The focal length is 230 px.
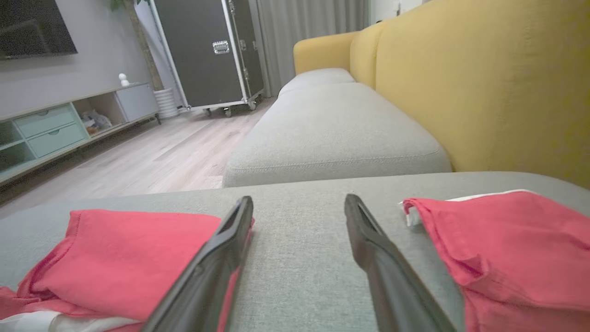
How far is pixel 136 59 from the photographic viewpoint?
2.778 meters

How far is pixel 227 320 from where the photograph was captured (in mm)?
173

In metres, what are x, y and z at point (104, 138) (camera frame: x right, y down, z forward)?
(-2.167, -0.524, 2.516)

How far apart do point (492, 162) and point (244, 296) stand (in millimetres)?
525

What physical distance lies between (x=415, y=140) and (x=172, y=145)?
6.338ft

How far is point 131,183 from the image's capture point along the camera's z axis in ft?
4.437

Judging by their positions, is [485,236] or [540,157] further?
[540,157]

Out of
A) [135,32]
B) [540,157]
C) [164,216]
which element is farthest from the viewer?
[135,32]

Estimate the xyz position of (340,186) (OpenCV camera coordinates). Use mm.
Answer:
(71, 3, 357)

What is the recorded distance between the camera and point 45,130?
1.556m

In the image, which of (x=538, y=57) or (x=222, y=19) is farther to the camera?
(x=222, y=19)

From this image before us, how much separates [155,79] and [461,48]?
3288 millimetres

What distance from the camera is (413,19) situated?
0.779 metres

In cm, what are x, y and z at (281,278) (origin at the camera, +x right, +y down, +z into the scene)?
(-1.2, 8.4, 20.2)

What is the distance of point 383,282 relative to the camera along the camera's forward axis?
68 mm

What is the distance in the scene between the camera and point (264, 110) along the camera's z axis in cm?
262.9

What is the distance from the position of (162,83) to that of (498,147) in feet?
11.638

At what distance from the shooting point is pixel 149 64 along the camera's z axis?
2.701 meters

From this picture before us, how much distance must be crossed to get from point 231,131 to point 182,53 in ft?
3.361

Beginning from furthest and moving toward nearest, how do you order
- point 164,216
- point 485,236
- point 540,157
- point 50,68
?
point 50,68, point 540,157, point 164,216, point 485,236

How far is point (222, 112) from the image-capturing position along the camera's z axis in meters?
2.850

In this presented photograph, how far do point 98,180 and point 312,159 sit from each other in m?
1.637
